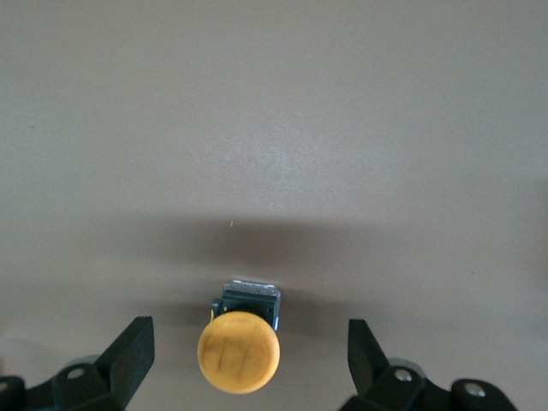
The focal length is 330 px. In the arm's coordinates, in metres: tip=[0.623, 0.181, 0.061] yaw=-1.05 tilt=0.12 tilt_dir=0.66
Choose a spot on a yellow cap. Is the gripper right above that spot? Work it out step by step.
Yellow cap: at (238, 346)
Going straight down, the gripper lands at: (254, 327)
Offset right in the image ≈ -0.006 m
Offset up in the image ≈ -0.003 m
Image right, in the arm's axes = (cos(yaw), sin(yaw)) = (cos(-1.05), sin(-1.05)) = (0.498, -0.867)
Image up, in the arm's axes = (-sin(yaw), cos(yaw)) = (0.867, 0.498)
Move = offset right × image right + offset up × image up = -0.006 × (0.498, -0.867) + (-0.003) × (0.867, 0.498) = (-0.006, 0.004) m
Goal = tip + move = (0.623, 0.181) + (-0.006, 0.004) = (0.617, 0.185) m
Distance to move = √((-0.006)² + 0.004²) = 0.007 m
Lined up (within 0.02 m)? 0.007 < 0.02, so yes
